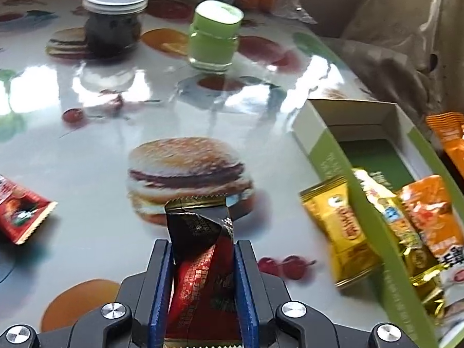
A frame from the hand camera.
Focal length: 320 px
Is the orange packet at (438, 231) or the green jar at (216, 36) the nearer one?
the orange packet
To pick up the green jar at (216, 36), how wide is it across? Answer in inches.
approx. 2.0 inches
